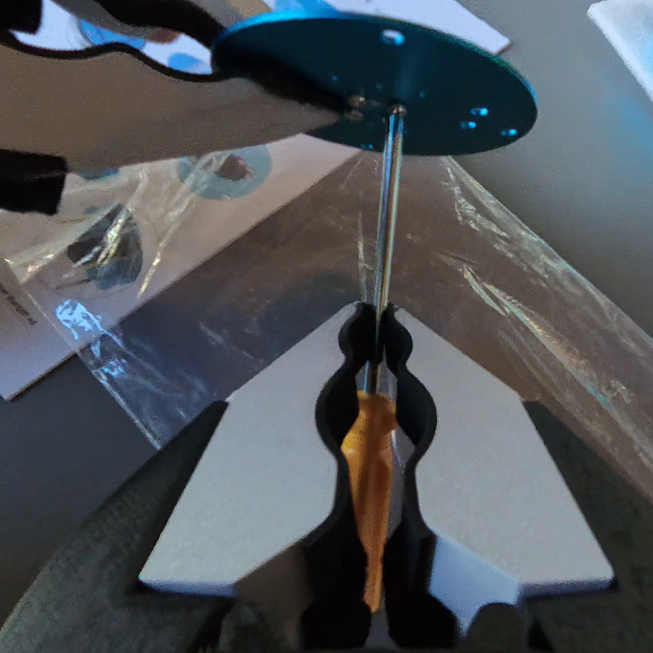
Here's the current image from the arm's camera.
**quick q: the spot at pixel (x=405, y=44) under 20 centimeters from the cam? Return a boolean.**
True

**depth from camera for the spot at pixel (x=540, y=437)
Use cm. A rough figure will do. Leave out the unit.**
8

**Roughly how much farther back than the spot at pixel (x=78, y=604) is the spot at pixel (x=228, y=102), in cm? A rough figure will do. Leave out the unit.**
5

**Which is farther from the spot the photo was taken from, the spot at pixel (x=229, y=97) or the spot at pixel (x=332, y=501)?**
spot at pixel (x=229, y=97)

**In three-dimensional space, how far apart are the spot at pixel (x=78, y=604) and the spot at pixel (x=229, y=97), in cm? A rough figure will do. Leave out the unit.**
10

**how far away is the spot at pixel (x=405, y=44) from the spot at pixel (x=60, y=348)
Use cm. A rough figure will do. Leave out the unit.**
16

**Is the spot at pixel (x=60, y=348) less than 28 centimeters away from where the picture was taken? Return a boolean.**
True

